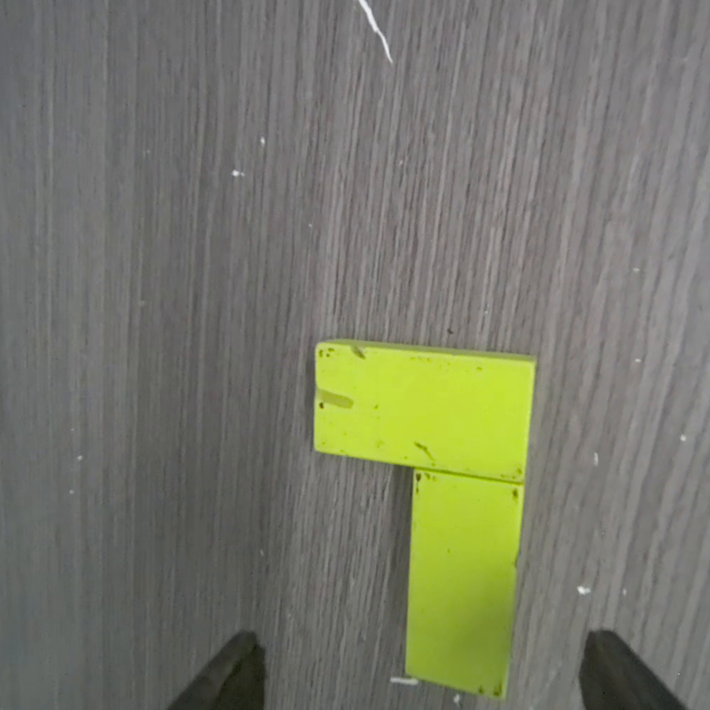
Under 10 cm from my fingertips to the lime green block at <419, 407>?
Yes

